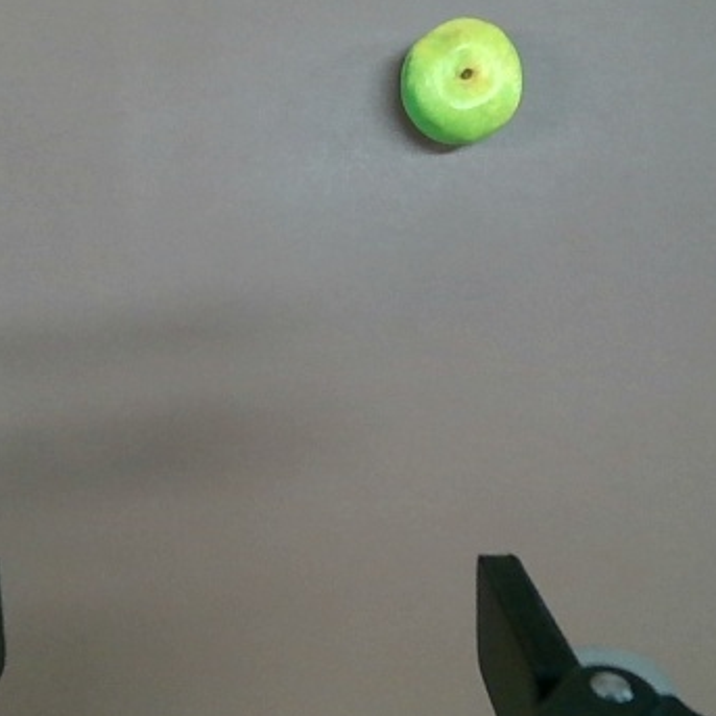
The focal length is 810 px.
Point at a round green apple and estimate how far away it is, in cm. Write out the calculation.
Pixel: (462, 78)
Opposite edges: (406, 109), (516, 54)
Span in the image = √((516 - 406)² + (109 - 54)²) = 123 px
Physical span ≈ 7.8 cm
Depth = focal length · physical span / span in the image = 810 · 7.8 / 123 = 51.4 cm
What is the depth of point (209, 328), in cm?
59.3
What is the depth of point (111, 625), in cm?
61.3
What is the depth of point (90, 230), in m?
0.586
